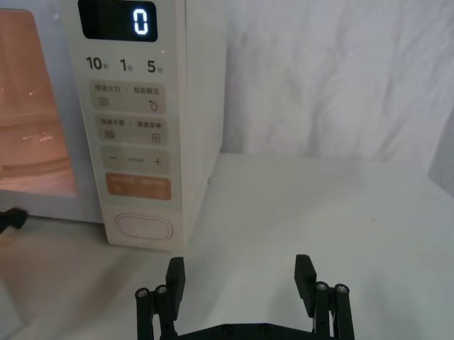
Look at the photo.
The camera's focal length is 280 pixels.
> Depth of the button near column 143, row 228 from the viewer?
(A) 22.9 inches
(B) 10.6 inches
(B) 10.6 inches
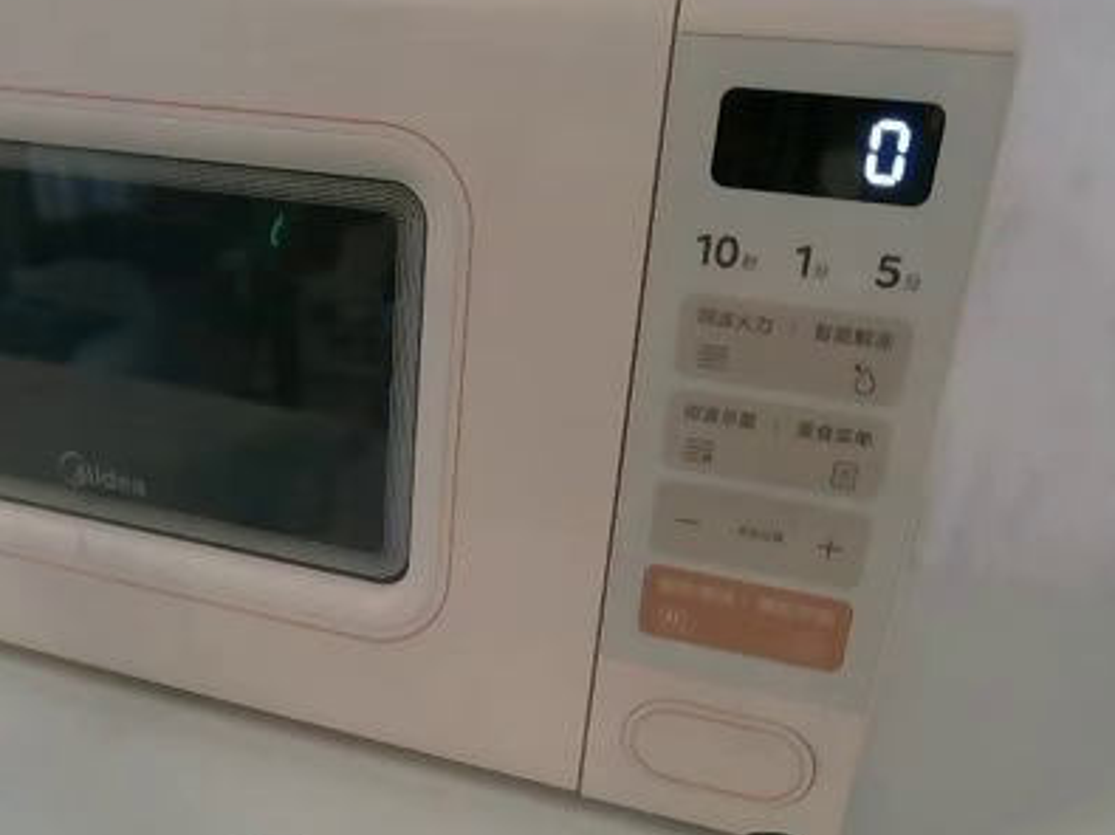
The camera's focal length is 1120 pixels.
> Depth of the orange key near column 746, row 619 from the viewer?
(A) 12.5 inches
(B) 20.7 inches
(A) 12.5 inches
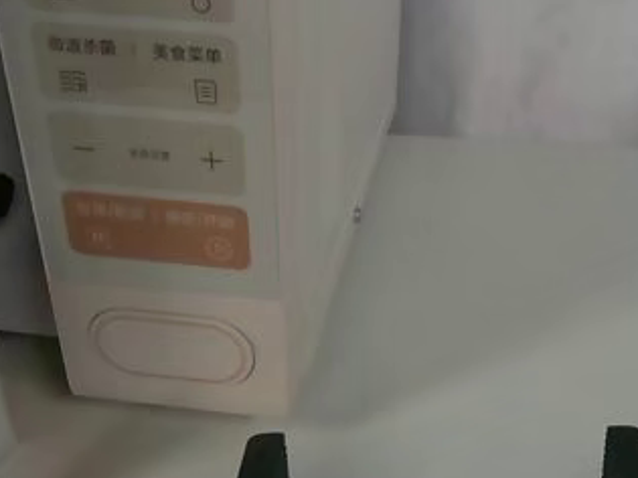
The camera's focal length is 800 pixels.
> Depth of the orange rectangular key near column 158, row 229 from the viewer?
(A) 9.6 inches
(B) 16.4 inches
(A) 9.6 inches
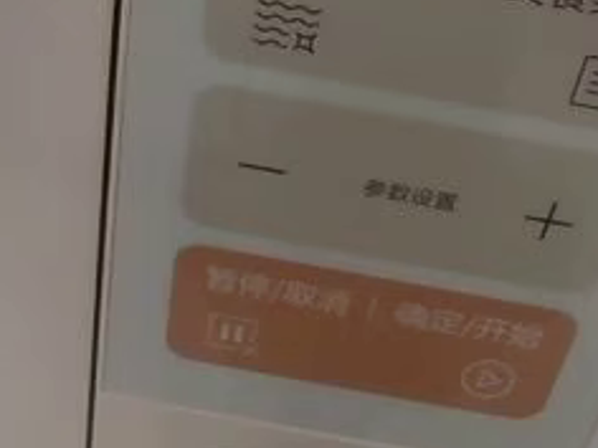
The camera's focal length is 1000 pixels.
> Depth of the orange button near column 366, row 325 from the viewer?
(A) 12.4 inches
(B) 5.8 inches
(B) 5.8 inches
